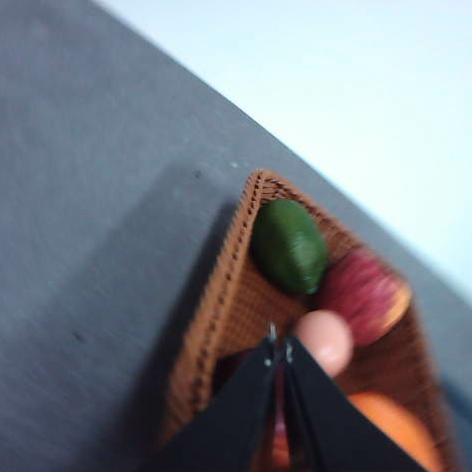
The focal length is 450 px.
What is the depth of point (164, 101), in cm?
54.9
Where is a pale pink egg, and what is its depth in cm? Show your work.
Location: (326, 340)
Edge pixels: (307, 314), (348, 363)
Apparent size = sqrt((348 - 307)**2 + (363 - 314)**2) = 64 px
Real size ~ 4.4 cm
Distance = focal length * real size / apparent size = 450 * 4.4 / 64 = 30.9 cm
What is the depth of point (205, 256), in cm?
36.7
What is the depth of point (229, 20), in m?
0.645
